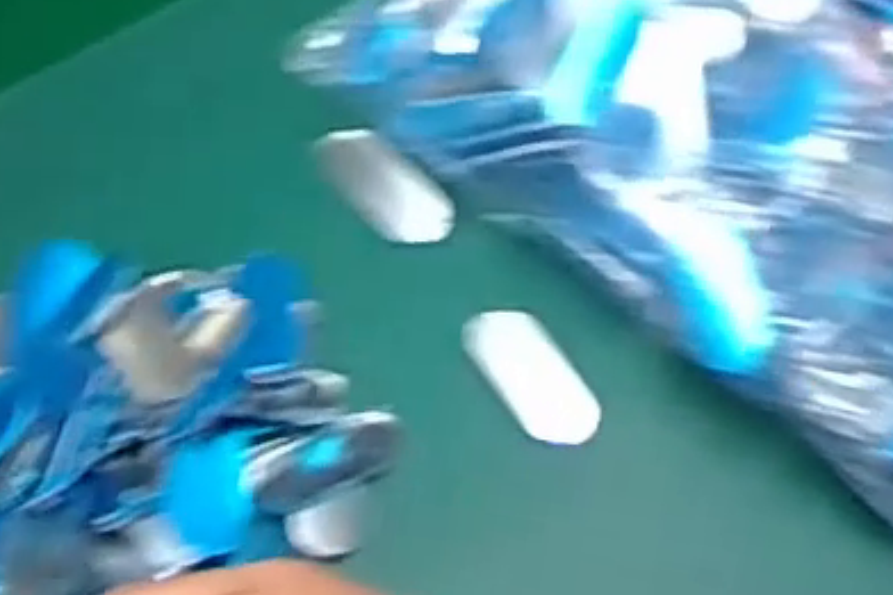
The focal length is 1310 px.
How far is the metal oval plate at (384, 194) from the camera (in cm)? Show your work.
Edges: (330, 132), (439, 242)
Physical size ≈ 6.2 cm
Size in pixels = √((439 − 330)² + (242 − 132)²) = 155 px
Depth = focal length × physical size / size in pixels = 1310 × 6.2 / 155 = 52.4 cm
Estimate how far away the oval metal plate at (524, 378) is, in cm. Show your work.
Edges: (485, 311), (583, 444)
Physical size ≈ 6.3 cm
Size in pixels = √((583 − 485)² + (444 − 311)²) = 165 px
Depth = focal length × physical size / size in pixels = 1310 × 6.3 / 165 = 50.0 cm
